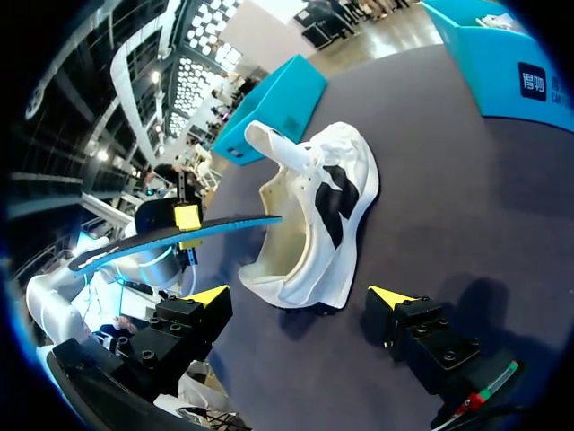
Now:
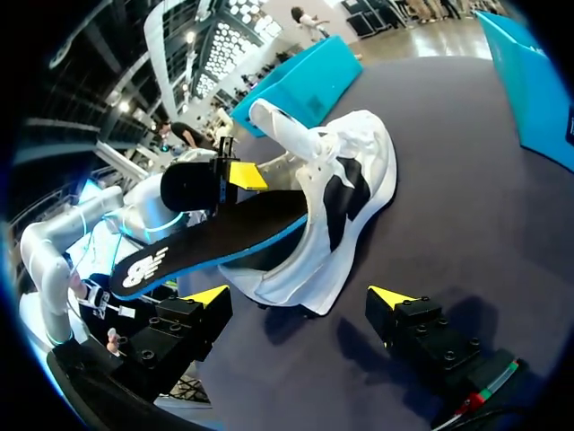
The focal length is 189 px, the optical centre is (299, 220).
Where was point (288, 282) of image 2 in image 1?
[305, 282]
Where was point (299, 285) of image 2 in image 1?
[314, 284]
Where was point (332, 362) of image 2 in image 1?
[360, 350]
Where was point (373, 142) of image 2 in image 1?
[352, 148]
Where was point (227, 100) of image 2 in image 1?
[201, 135]
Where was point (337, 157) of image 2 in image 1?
[323, 166]
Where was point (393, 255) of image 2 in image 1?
[390, 240]
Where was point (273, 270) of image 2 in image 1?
[291, 273]
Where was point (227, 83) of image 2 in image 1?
[198, 118]
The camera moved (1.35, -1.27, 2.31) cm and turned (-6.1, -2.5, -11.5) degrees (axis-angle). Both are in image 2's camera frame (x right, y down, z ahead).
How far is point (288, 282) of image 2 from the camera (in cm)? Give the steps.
In image 1: (305, 282)
Lens distortion: small
Without the rotation = (305, 282) rotated by (6.1, 2.5, 11.5) degrees = (303, 261)
Shift in y = 261 - 282 = -21 px
Pixels from centre = 261 - 220 = 41 px
Depth = (focal length * move down - pixels from centre * move ahead) / shift = (189 * (-1.27) - 41 * 2.31) / (-21) = (-240.03 - 94.71) / (-21) = -334.74 / (-21) = 15.9 cm
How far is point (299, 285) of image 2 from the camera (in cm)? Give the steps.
In image 1: (314, 284)
Lens distortion: small
Without the rotation = (314, 284) rotated by (6.1, 2.5, 11.5) degrees = (311, 265)
Shift in y = 265 - 285 = -20 px
Pixels from centre = 265 - 220 = 45 px
Depth = (focal length * move down - pixels from centre * move ahead) / shift = (189 * (-1.27) - 45 * 2.31) / (-20) = (-240.03 - 103.95) / (-20) = -343.98 / (-20) = 17.2 cm
